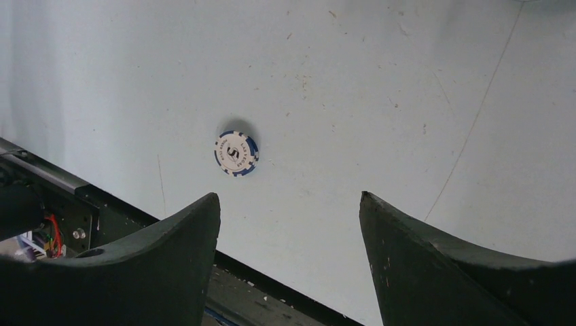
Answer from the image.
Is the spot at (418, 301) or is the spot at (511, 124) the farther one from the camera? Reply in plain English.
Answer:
Looking at the spot at (418, 301) and the spot at (511, 124), the one further back is the spot at (511, 124).
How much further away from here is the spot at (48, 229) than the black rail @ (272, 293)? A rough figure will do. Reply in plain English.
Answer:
Taking the black rail @ (272, 293) as the reference, the spot at (48, 229) is farther away by 84 millimetres.
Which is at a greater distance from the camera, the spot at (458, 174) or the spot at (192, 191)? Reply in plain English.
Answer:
Of the pair the spot at (458, 174) and the spot at (192, 191), the one farther out is the spot at (192, 191).
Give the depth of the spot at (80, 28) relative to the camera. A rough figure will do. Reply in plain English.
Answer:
The distance from the camera to the spot at (80, 28) is 307 millimetres.
